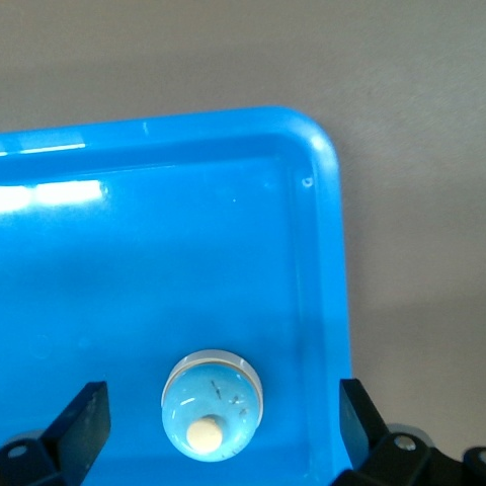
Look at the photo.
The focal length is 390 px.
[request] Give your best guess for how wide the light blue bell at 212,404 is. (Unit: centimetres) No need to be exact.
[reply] Around 6 centimetres, I'd say.
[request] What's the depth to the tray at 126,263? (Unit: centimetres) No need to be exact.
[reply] It's 24 centimetres away.
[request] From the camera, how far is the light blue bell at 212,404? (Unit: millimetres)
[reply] Approximately 219 millimetres.
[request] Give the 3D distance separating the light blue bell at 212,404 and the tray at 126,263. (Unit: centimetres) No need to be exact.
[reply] Just about 10 centimetres.
